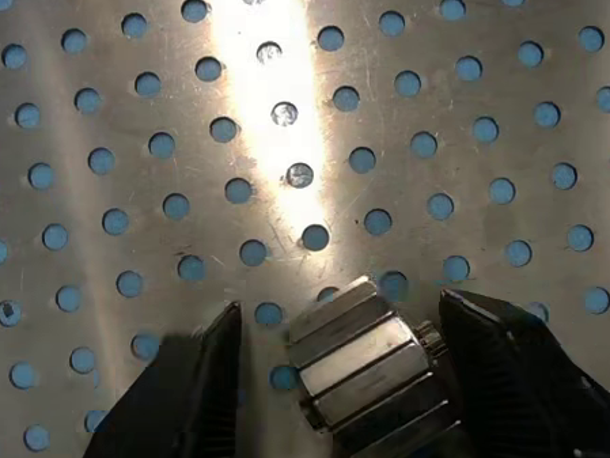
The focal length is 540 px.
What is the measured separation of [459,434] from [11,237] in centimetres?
10.7

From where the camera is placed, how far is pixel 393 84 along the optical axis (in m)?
0.124

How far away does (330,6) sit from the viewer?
126mm

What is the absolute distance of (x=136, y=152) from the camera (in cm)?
12.2

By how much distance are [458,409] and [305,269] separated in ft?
0.140

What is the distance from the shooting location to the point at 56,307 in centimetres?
11.9

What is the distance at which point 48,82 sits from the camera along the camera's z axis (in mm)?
125

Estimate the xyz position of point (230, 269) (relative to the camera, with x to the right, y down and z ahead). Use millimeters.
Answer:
(-17, 9, 119)

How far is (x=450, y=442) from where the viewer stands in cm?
10.6

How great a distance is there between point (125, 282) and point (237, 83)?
0.052 meters

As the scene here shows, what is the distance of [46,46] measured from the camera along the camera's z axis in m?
0.126

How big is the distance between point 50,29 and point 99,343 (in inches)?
2.98

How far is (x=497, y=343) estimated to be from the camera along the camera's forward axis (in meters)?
0.081

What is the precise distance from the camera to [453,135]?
0.401 feet

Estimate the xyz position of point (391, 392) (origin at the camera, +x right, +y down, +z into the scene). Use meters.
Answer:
(0.016, 0.030, 0.098)

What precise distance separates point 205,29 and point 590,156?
9.3 centimetres

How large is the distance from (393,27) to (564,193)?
54 mm

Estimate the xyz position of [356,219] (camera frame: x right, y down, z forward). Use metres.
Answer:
(0.011, -0.002, 0.120)
